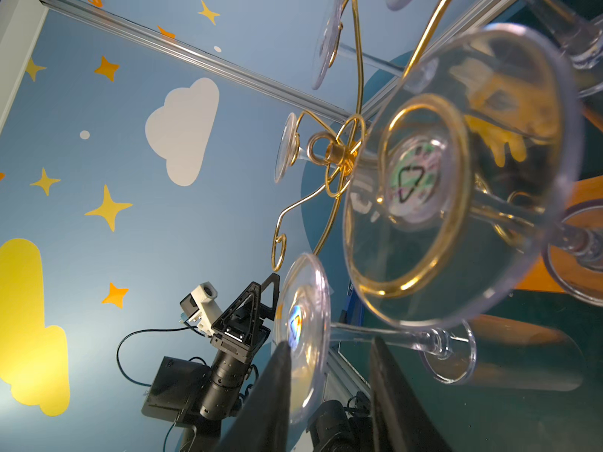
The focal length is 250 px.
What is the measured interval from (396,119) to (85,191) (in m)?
0.846

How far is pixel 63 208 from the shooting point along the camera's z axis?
68.6cm

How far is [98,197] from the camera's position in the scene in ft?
2.307

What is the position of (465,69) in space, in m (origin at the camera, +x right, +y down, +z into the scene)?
(0.040, -0.035, 0.055)

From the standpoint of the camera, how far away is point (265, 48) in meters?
0.656

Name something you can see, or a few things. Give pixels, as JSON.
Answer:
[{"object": "hanging wine glass", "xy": [305, 313]}]

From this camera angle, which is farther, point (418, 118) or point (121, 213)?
point (121, 213)

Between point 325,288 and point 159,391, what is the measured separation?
396 mm

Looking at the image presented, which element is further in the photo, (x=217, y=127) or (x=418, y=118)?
(x=217, y=127)

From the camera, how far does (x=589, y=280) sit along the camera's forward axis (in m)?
0.101

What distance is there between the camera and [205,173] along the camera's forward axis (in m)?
0.767

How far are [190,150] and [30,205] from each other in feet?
1.221

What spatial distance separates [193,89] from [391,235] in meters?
0.861

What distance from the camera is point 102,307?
0.706 metres

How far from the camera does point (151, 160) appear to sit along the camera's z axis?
73.3cm

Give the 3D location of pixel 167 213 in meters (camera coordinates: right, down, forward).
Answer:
(-0.367, -0.037, 0.742)

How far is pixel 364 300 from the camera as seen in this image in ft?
0.251
